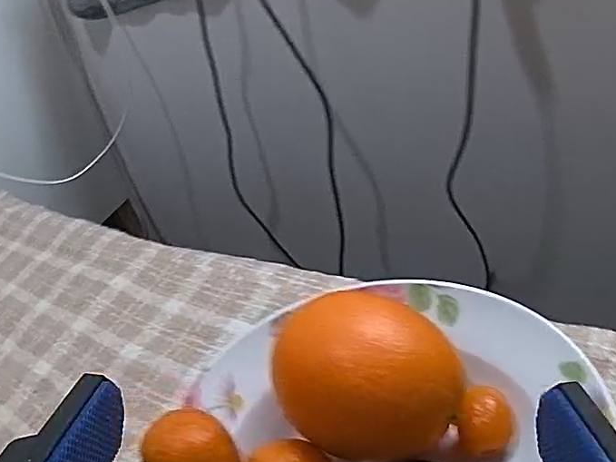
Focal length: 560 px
| the big orange at x=365, y=378 width (millimetres) | 71 |
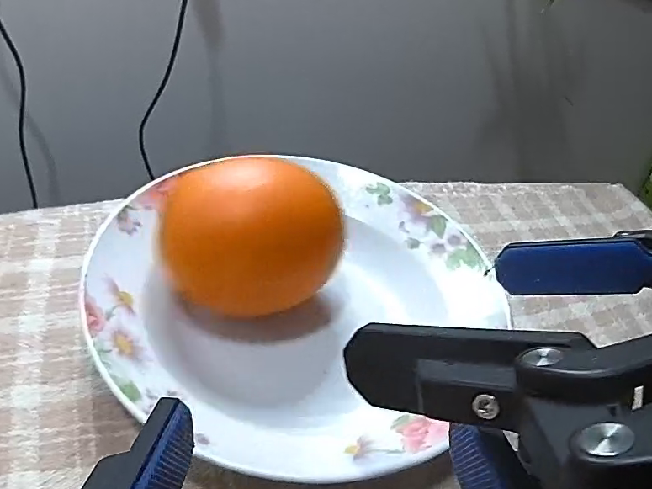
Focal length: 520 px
| the orange at x=249, y=232 width (millimetres) | 75 |
